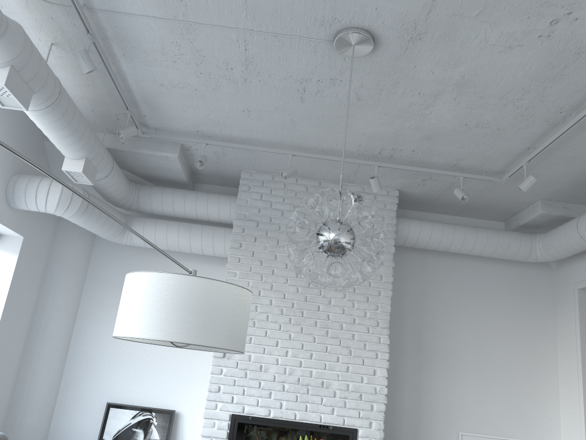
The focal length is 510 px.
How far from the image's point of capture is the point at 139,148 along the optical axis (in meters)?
4.83

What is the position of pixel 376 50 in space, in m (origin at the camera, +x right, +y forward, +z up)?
(0.52, 3.20, 1.07)

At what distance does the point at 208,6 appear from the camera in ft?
9.80

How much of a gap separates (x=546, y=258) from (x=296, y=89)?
3364mm

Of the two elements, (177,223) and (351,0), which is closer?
(351,0)

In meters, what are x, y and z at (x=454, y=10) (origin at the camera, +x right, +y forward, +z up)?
(0.88, 2.79, 1.15)

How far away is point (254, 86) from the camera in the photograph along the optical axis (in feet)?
12.3

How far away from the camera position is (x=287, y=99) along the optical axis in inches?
153

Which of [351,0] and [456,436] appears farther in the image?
[456,436]

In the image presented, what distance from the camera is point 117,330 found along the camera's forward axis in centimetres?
157

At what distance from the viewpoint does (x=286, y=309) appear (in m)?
4.90

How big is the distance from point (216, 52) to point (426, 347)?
3772 mm

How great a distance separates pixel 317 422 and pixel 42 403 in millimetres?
2678

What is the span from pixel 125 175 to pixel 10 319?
177cm

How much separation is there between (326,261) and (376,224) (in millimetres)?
2645

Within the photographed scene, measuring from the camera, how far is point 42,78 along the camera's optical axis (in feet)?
10.4

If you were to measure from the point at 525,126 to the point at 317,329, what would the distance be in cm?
254

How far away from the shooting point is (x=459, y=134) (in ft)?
13.4

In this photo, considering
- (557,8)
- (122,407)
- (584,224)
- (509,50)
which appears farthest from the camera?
(122,407)

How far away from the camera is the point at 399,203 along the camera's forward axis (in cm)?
573

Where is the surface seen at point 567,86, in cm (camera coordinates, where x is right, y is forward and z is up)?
(179, 332, 87)

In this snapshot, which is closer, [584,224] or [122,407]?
[584,224]

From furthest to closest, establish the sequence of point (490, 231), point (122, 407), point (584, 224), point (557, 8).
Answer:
point (490, 231) > point (122, 407) > point (584, 224) > point (557, 8)
